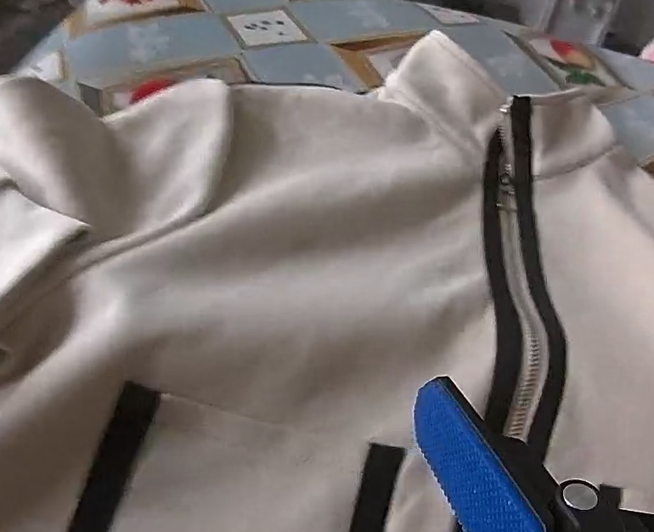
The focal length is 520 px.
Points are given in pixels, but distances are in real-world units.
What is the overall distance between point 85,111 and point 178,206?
10.3 centimetres

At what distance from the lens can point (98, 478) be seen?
0.170 m

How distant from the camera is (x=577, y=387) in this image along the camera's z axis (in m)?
0.228

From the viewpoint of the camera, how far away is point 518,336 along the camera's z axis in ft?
0.786

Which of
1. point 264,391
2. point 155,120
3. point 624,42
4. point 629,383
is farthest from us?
point 624,42

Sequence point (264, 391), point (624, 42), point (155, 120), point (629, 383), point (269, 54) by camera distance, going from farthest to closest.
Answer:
1. point (624, 42)
2. point (269, 54)
3. point (155, 120)
4. point (629, 383)
5. point (264, 391)

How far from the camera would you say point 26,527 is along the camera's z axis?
0.152m

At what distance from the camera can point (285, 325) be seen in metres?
0.213

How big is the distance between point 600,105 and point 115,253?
447 millimetres

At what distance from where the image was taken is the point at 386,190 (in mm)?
282

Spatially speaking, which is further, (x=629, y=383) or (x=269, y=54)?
(x=269, y=54)

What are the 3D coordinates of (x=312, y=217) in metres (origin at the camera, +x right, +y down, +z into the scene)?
(-0.007, -0.023, 0.253)

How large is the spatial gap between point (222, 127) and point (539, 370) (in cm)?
21.0

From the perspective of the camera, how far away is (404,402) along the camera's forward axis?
21.3cm

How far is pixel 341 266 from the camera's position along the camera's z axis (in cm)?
24.0

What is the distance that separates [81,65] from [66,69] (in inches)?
0.43

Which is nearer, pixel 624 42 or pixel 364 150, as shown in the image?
pixel 364 150

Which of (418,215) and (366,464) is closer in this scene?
(366,464)

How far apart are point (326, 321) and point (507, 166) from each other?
0.171m

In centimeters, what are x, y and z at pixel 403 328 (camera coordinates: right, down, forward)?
(3.4, 2.7, 23.0)

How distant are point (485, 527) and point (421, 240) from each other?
191 millimetres

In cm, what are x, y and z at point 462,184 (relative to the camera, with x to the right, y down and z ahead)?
(8.2, -4.7, 30.5)

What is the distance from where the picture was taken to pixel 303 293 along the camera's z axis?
0.225 metres
